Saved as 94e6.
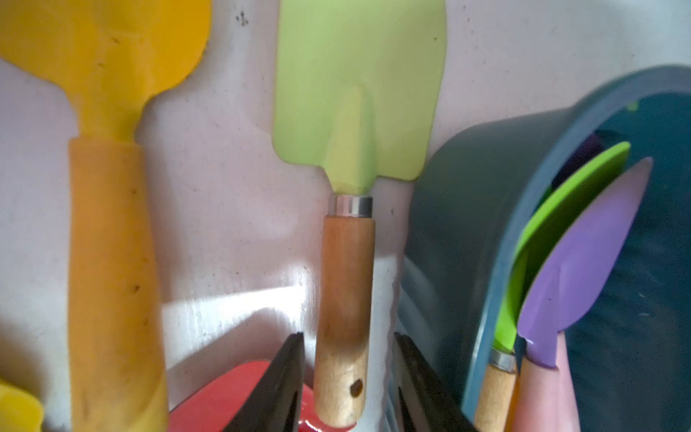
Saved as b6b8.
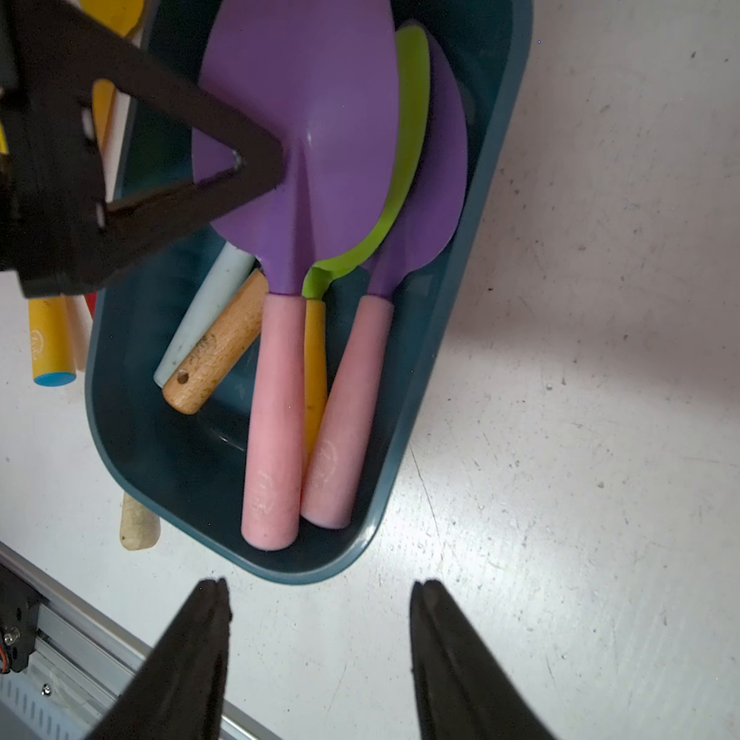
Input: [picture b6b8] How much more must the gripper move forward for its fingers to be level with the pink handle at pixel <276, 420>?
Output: Looks like 8.8 centimeters.
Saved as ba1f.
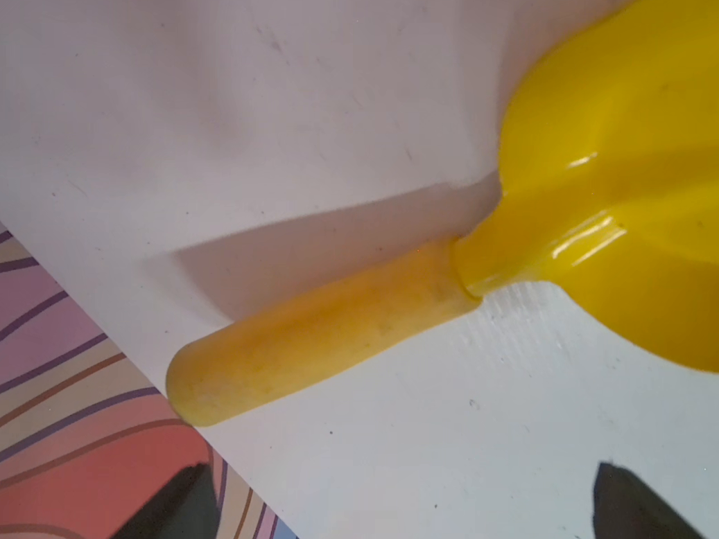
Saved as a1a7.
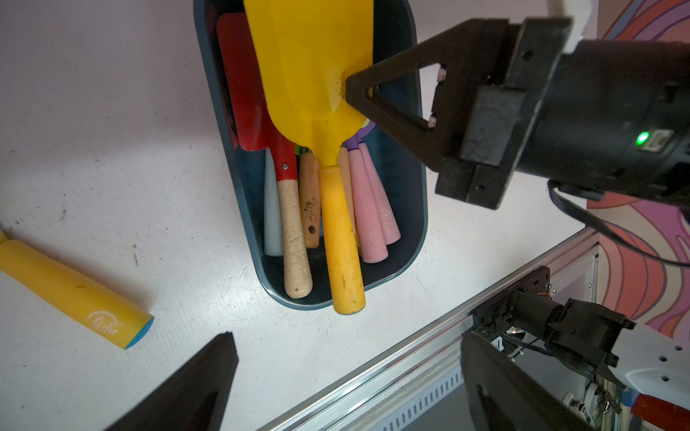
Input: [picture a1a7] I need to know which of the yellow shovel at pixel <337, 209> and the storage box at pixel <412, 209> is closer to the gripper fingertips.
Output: The closer one is the yellow shovel.
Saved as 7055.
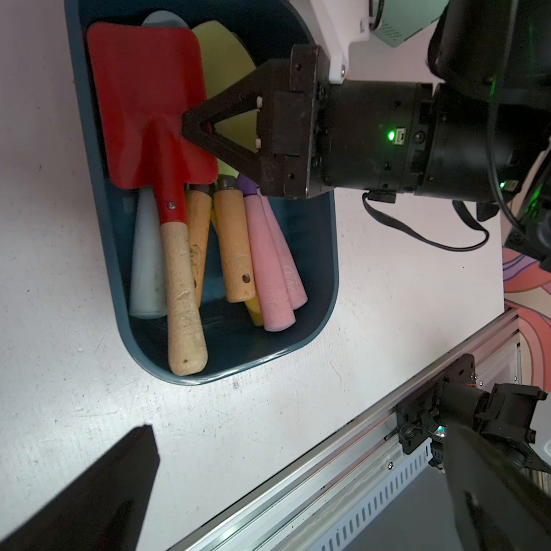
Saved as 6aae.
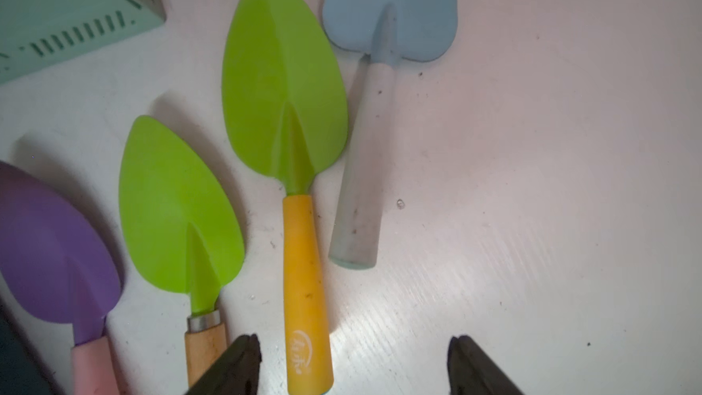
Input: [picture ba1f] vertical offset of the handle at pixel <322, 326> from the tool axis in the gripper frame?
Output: Estimate: 1.4 centimeters up.
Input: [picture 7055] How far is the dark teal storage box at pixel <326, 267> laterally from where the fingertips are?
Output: Maybe 2.5 centimeters right.
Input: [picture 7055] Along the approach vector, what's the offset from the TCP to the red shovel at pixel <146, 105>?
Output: 15.8 centimeters more.
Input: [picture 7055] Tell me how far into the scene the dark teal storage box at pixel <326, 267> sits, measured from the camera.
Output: It's about 26.4 centimeters away.
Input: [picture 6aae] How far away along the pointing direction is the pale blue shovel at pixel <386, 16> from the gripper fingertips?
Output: About 12.5 centimeters along the axis.
